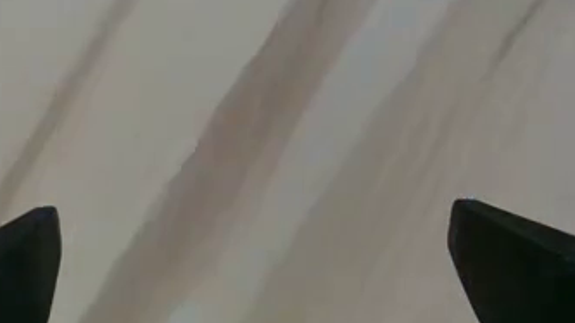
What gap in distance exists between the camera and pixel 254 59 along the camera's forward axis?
18.9cm

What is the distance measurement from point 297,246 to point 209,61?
73 millimetres

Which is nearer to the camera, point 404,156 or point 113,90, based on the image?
point 113,90

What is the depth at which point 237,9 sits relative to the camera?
0.185m

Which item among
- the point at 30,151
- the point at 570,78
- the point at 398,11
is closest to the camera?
the point at 30,151

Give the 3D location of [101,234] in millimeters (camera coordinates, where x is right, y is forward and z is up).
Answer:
(-65, 188, -25)

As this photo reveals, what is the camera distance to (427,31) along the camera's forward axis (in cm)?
20.2

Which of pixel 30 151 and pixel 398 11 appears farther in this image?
pixel 398 11

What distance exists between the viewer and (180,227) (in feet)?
0.638

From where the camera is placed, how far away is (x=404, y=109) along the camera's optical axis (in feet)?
0.676

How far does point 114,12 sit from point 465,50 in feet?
0.404

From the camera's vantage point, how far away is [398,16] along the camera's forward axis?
19.9cm

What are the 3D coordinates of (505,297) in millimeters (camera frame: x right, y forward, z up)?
(34, 98, -22)

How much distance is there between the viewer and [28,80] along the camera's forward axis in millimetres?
172

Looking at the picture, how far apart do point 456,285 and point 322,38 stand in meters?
0.107

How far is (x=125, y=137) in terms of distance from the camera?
0.603 feet

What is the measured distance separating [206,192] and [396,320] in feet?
0.288

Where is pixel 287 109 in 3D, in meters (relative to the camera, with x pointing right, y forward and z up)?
(-0.001, 0.196, 0.018)

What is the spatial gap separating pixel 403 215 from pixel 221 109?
0.077 metres

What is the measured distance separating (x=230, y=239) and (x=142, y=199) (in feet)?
0.113

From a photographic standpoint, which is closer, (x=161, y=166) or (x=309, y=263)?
(x=161, y=166)

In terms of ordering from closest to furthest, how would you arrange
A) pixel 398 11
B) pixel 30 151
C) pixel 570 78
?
pixel 30 151 → pixel 398 11 → pixel 570 78

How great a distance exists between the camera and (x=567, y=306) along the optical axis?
85 millimetres
